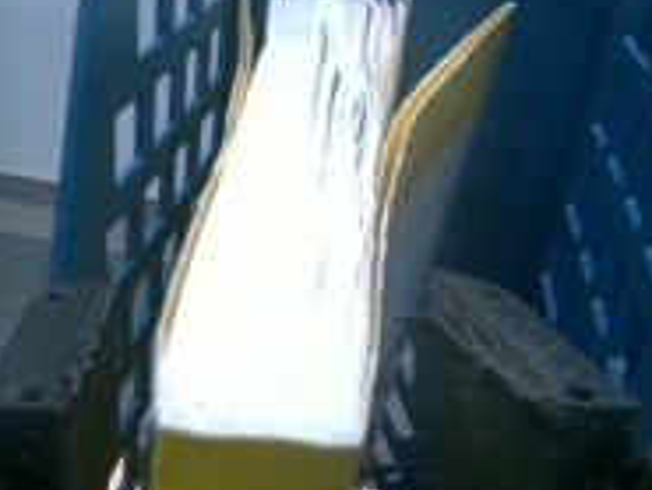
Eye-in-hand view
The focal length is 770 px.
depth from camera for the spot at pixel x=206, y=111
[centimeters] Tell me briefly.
About 16.8 cm.
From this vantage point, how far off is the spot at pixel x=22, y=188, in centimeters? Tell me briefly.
I'd say 178.9 cm.
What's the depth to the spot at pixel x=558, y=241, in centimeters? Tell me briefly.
That's 18.6 cm.
